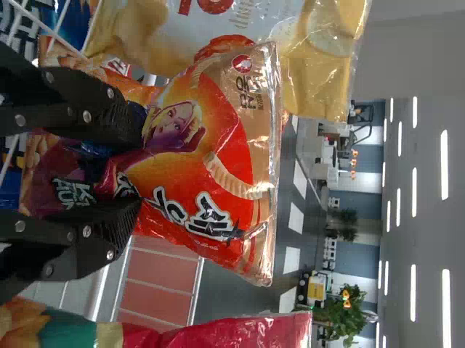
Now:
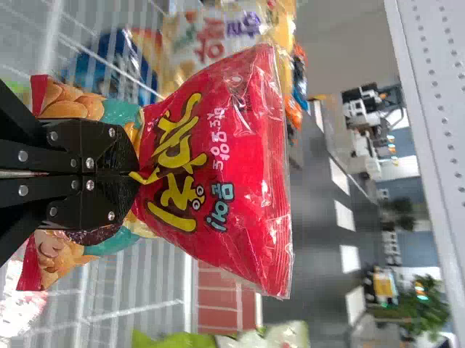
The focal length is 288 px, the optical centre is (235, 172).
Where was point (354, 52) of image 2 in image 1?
hidden
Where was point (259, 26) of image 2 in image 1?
out of view
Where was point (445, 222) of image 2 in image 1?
out of view
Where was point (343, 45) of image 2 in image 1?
hidden
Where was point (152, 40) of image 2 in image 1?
out of view
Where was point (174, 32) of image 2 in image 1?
out of view
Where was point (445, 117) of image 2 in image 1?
out of view
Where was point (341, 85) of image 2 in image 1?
hidden
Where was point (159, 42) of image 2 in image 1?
out of view
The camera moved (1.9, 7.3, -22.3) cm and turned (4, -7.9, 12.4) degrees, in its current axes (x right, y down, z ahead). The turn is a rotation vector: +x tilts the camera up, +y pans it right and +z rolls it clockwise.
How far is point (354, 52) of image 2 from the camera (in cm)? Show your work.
In image 1: hidden, so can't triangulate
Depth by eye ≈ 193.6 cm
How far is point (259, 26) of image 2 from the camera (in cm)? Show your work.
In image 1: out of view, so can't triangulate
Depth by eye ≈ 44.6 cm
